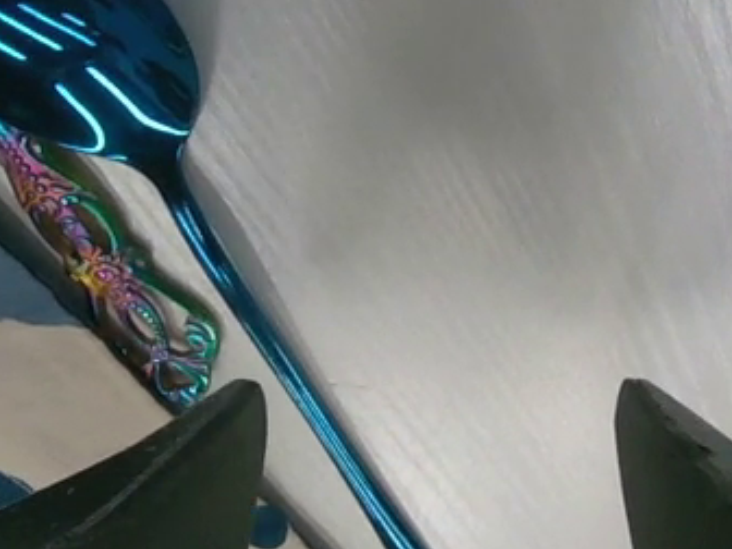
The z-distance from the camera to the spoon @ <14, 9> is 11 cm.
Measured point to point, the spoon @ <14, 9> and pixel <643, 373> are 13 cm apart.
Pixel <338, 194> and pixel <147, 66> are 4 cm apart.
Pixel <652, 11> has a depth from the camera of 12 cm.
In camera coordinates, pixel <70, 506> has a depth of 9 cm.
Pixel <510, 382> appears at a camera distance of 17 cm.
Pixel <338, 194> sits 15 cm from the camera.
